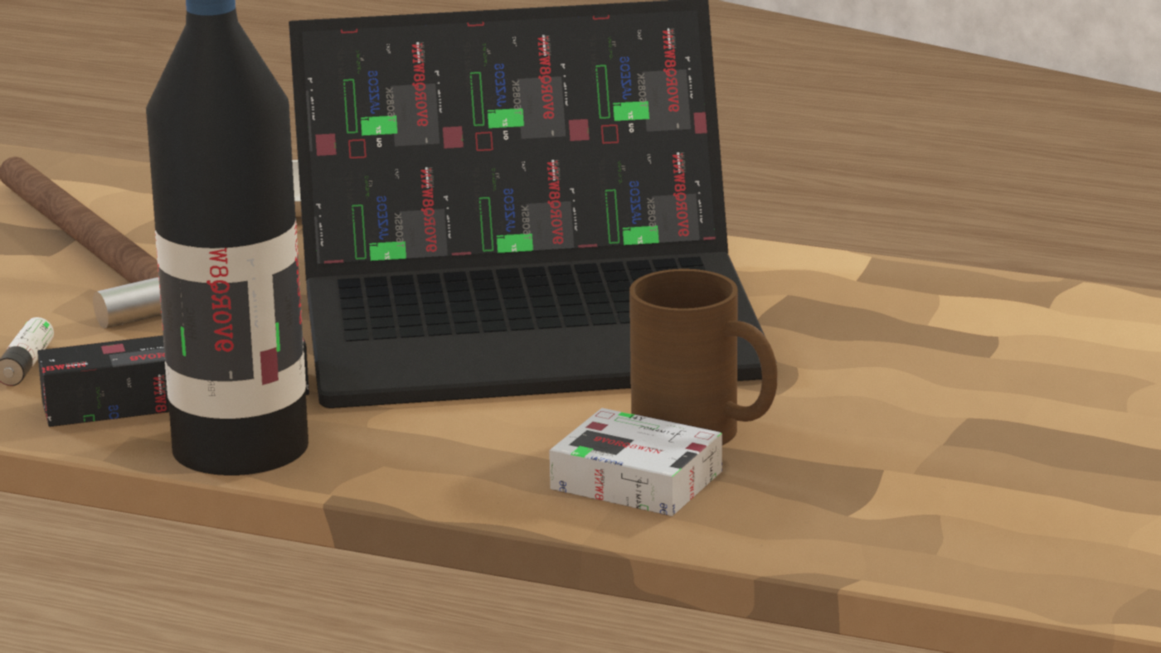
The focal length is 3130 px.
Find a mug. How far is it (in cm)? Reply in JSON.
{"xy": [692, 351], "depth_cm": 197.0}
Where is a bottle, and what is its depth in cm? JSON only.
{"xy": [226, 251], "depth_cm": 191.8}
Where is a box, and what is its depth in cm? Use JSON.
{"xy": [636, 461], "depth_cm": 192.1}
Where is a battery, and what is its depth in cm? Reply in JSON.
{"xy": [24, 350], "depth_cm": 211.8}
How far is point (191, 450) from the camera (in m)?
1.981
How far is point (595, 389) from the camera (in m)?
2.084
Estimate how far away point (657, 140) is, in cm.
228.2
